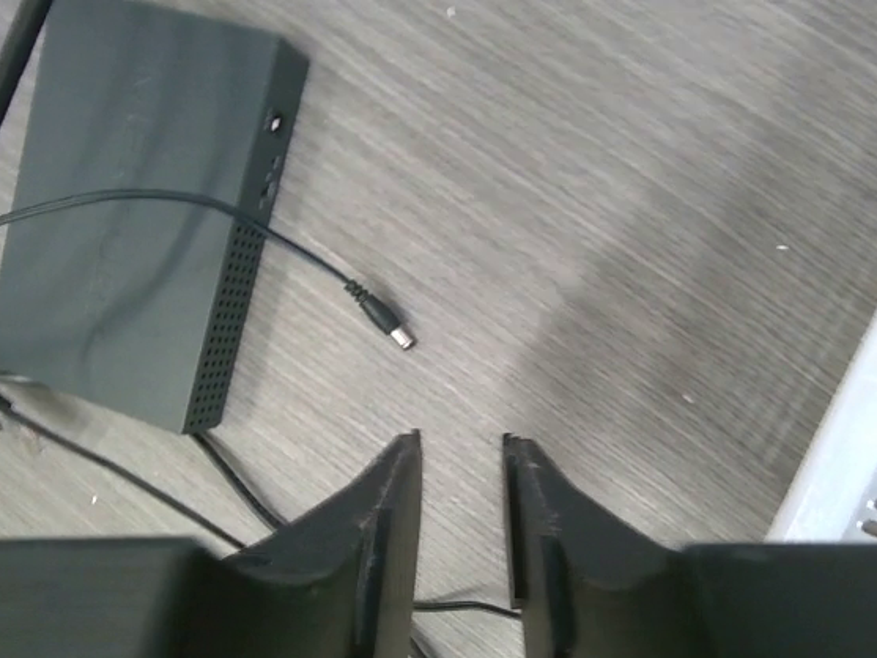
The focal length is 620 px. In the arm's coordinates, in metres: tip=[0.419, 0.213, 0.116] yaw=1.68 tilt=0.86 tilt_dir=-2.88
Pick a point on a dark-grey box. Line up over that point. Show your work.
Dark-grey box: pixel (122, 303)
Spot straight below the gripper: (511, 416)
Gap right in the image ≈ -0.153 m
Gap up in the image ≈ 0.044 m
Image right, in the arm's axes = (cos(yaw), sin(yaw)) = (cos(1.68), sin(1.68)) = (-0.109, 0.994)
Image up, in the arm's axes = (-sin(yaw), cos(yaw)) = (-0.994, -0.109)
Move = gap right * image right + gap up * image up = -0.153 * (-0.109, 0.994) + 0.044 * (-0.994, -0.109) = (-0.027, -0.157) m
New position = tip + move = (0.419, 0.213) + (-0.027, -0.157) = (0.392, 0.056) m
Length of the move = sqrt((-0.027)^2 + (-0.157)^2) = 0.159 m
Lined up to begin with (within 0.02 m)? 0.159 >= 0.02, so no
